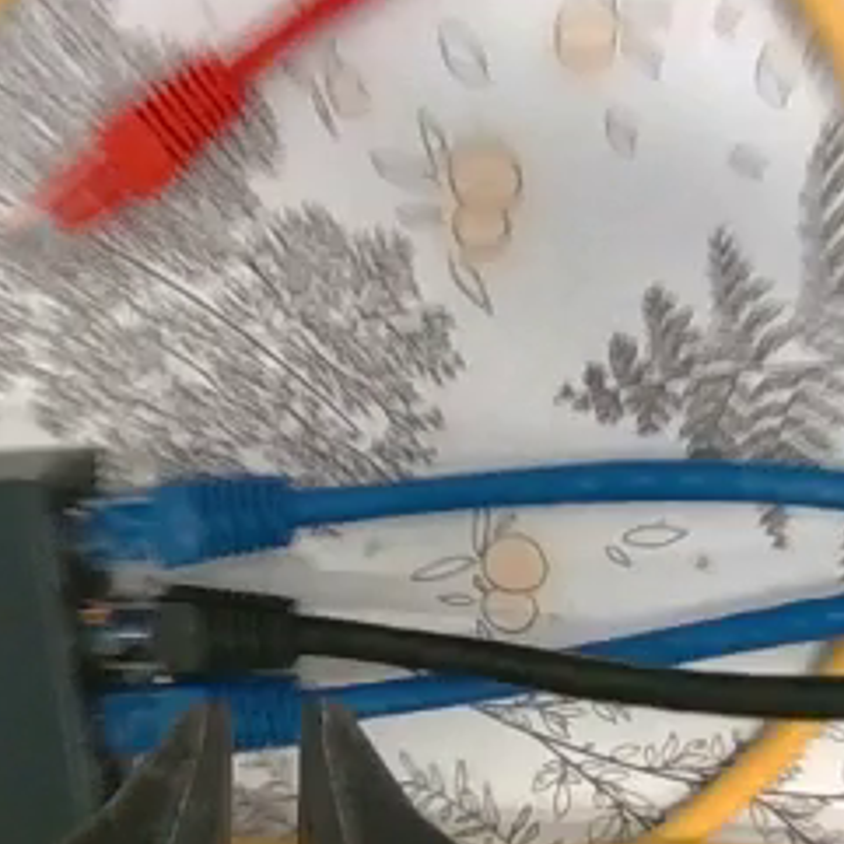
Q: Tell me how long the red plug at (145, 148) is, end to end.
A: I'd guess 0.037 m.
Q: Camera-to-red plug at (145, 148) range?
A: The camera is 0.210 m from the red plug at (145, 148).
